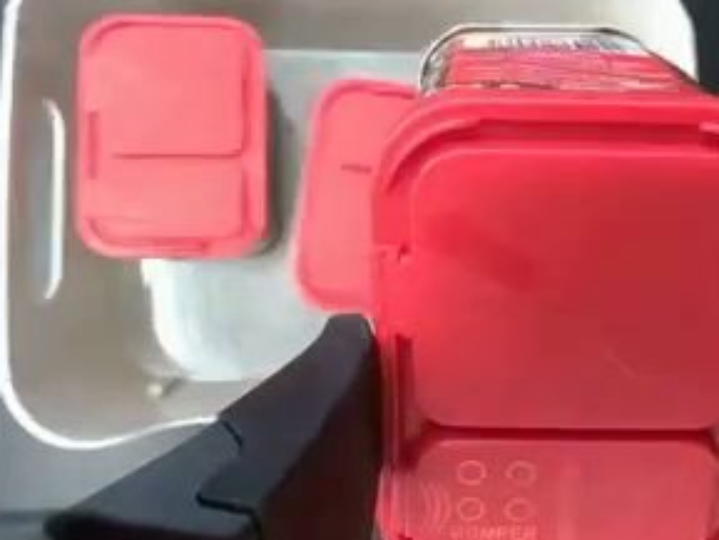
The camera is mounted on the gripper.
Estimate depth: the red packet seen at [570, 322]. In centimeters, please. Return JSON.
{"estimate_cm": 8.8}
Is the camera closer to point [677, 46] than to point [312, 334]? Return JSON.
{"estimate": true}
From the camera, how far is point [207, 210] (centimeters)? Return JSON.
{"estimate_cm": 22.6}
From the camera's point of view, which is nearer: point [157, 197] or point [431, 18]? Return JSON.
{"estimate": "point [157, 197]"}
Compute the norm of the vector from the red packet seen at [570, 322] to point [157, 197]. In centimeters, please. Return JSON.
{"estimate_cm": 15.8}
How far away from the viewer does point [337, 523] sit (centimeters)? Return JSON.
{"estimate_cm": 8.1}
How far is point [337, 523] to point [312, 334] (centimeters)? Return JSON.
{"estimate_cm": 22.0}
